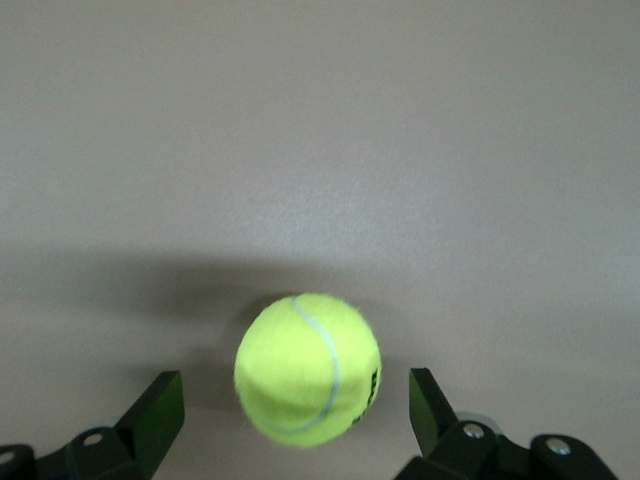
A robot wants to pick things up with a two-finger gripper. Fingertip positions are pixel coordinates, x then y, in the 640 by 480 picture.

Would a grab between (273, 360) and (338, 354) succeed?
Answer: No

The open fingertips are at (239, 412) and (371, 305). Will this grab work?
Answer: Yes

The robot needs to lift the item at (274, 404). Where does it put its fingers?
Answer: [[213, 369], [395, 345]]

